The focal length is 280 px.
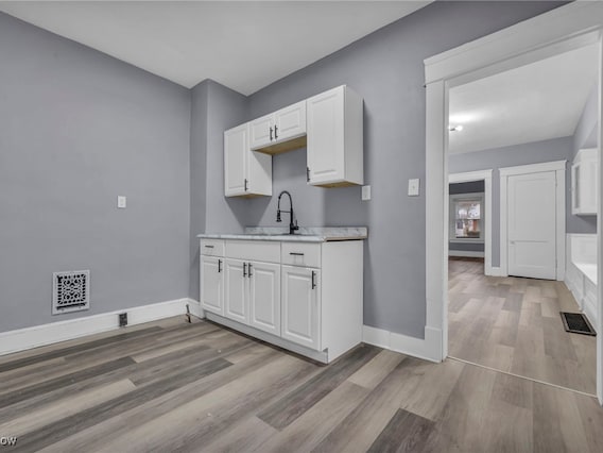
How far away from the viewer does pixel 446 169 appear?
2034mm

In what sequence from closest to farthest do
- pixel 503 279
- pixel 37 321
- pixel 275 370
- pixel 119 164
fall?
1. pixel 275 370
2. pixel 37 321
3. pixel 119 164
4. pixel 503 279

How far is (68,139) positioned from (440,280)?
10.6 ft

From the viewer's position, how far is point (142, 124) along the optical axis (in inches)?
114

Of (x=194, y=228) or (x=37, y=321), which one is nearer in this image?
(x=37, y=321)

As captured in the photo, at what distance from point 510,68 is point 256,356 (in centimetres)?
265

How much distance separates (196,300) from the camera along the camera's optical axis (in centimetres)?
309

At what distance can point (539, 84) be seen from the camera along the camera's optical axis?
3375 mm

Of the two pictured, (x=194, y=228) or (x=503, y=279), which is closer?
(x=194, y=228)

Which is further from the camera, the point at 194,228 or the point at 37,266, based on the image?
the point at 194,228

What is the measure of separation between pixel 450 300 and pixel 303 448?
3.17m

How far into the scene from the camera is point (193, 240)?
10.6 feet

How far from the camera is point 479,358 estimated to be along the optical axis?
6.77ft

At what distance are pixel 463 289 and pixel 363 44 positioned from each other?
3760 millimetres

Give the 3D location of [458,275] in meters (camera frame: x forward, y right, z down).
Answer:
(5.74, 3.12, 0.99)

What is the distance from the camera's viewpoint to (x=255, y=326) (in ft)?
7.79

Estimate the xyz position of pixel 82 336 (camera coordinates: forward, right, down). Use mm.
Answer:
(2450, -1917, 958)

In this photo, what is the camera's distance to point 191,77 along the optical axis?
10.1 ft

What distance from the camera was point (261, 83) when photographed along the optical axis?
10.5 feet

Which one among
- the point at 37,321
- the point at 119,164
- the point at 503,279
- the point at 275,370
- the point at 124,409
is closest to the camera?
the point at 124,409

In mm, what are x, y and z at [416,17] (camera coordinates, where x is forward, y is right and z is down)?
(2141, 859, -1562)

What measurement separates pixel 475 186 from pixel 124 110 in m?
9.99

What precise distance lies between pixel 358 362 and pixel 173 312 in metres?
2.09
